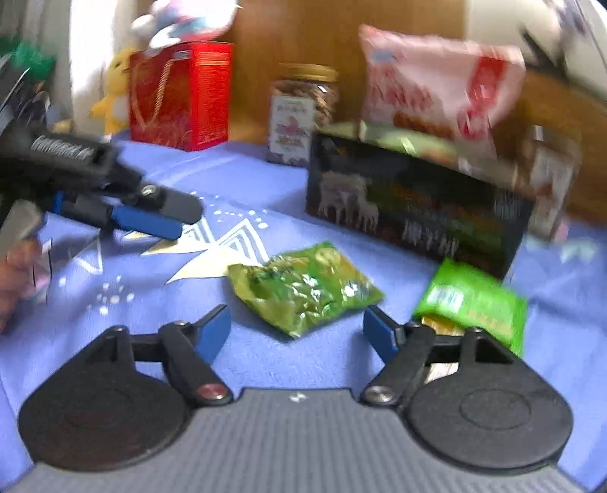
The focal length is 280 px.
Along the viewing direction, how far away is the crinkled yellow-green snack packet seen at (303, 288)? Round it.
0.16 m
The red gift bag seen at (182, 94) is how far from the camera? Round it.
0.39 m
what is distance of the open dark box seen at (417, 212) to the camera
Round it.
0.21 m
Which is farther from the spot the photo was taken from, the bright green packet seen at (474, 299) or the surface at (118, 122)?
The surface at (118, 122)
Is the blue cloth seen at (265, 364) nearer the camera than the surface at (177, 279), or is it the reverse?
The blue cloth seen at (265, 364)
